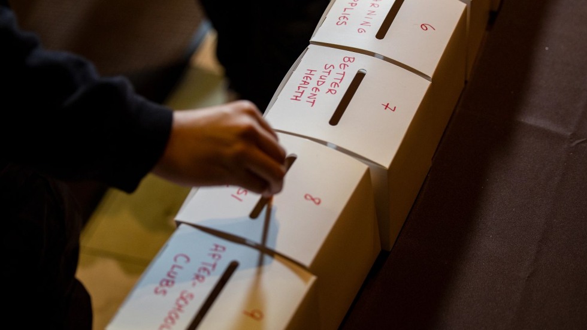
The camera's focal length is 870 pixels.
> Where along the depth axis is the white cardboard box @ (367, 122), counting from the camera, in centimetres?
Close to 102.1 cm.
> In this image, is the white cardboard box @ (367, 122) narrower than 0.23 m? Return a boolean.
true
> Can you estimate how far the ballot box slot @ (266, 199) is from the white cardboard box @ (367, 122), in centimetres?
Approximately 15.2 cm.
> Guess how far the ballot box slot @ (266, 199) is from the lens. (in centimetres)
About 98.3 cm.
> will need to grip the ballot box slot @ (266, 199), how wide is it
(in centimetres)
I'd estimate 1.0 cm.
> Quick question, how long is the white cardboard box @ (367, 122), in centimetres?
Somewhere around 20.9 cm.
